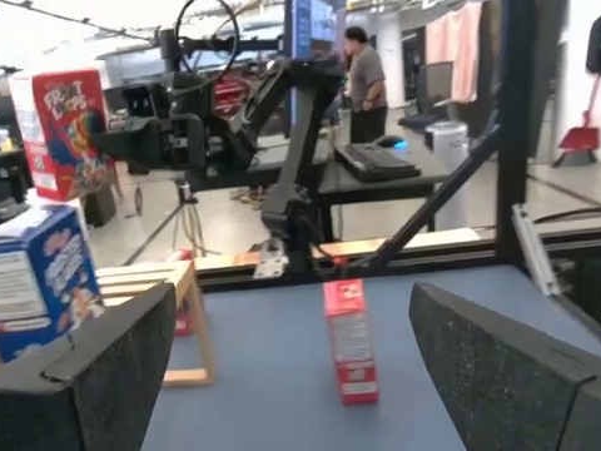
Q1. Identify whichever of the blue cereal box located at (x=26, y=262) and the red box located at (x=344, y=296) lies farther from the camera.
A1. red box

Q2. gripper aperture needed for the red box located at (x=344, y=296) in cm? Leave out the unit.
A2. 4.0

Q3. Please tell me how long the red box located at (x=344, y=296) is. Give it in cm. Leave out the unit.
A3. 13.3

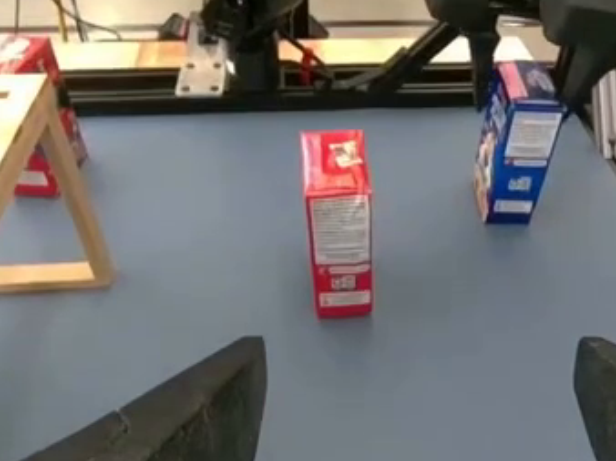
Q4. Identify whichever of the red box located at (x=338, y=186) and the blue cereal box located at (x=523, y=108) lies farther from the camera.
A4. blue cereal box

